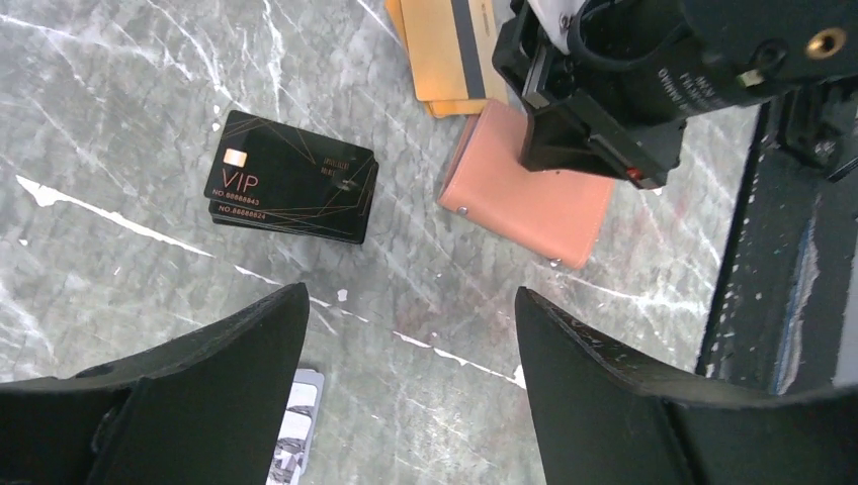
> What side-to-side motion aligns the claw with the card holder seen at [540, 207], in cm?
7.7 cm right
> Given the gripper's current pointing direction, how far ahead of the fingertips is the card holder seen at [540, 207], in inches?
4.5 in
